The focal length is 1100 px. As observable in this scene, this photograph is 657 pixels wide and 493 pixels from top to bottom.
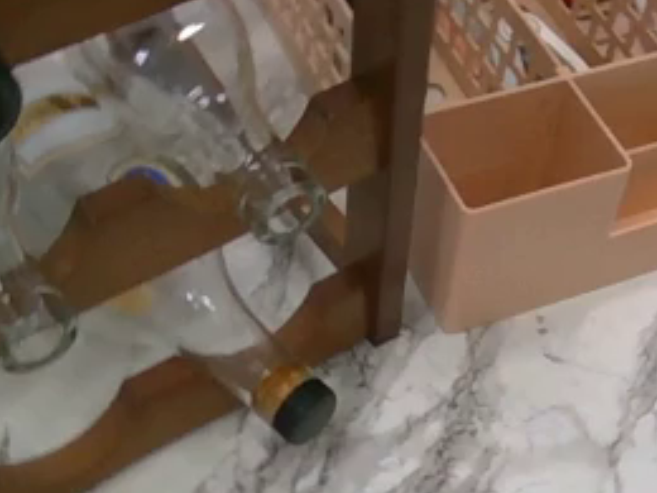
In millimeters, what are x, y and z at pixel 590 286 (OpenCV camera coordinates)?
(133, 21, 550)

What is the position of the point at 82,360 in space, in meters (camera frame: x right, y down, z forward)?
(-0.115, 0.054, 0.519)

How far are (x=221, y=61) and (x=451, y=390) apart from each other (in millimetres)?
194

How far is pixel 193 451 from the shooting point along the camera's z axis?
0.489 metres

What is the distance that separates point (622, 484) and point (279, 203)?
21.5 centimetres

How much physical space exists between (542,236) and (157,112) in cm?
18.8

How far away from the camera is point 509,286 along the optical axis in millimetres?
521

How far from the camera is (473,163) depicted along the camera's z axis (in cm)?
54.1

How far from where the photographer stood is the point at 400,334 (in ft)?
1.748

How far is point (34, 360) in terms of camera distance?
14.11 inches

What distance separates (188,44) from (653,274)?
28.0 cm

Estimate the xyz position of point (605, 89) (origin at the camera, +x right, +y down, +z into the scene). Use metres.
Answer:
(0.135, -0.075, 0.536)

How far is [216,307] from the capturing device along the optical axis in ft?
1.532

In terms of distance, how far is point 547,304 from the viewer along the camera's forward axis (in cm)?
54.5

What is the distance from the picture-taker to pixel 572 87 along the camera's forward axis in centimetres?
52.0

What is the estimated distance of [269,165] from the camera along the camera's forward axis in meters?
0.394
